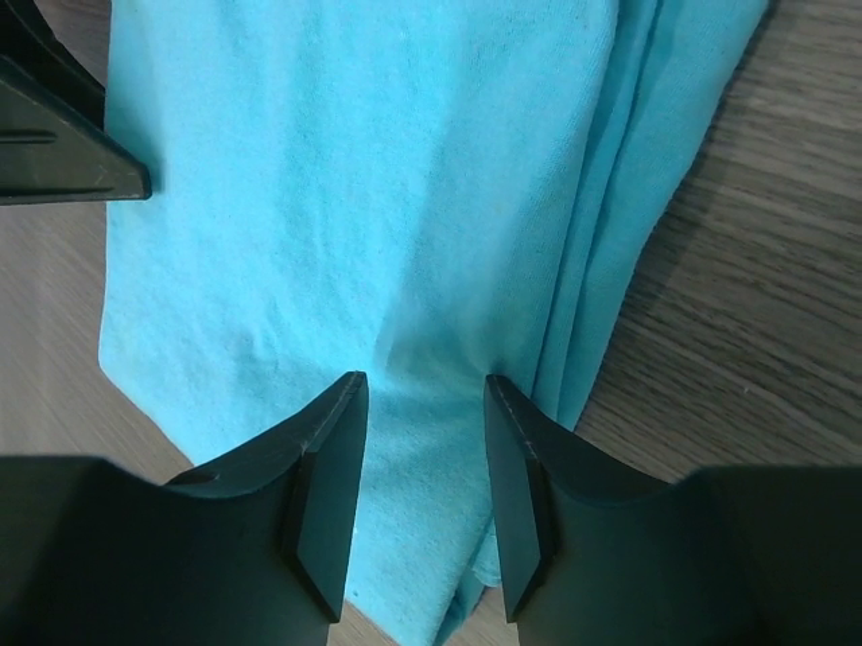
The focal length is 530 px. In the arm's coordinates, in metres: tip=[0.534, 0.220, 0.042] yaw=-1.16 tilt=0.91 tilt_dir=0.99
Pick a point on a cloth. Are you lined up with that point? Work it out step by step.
Cloth: at (414, 194)
Spot straight below the gripper: (426, 384)
Offset right in the image ≈ -0.004 m
Offset up in the image ≈ 0.053 m
Image right, in the arm's axes = (cos(yaw), sin(yaw)) = (cos(-1.16), sin(-1.16)) = (0.399, -0.917)
Image up, in the arm's axes = (-sin(yaw), cos(yaw)) = (0.917, 0.399)
Move = offset right * image right + offset up * image up = -0.004 * (0.399, -0.917) + 0.053 * (0.917, 0.399) = (0.047, 0.025) m
Target = tip + move = (0.534, 0.220) + (0.047, 0.025) = (0.581, 0.245) m
Length of the move = sqrt(0.047^2 + 0.025^2) = 0.053 m
Lined up (within 0.02 m)? 0.053 >= 0.02, so no
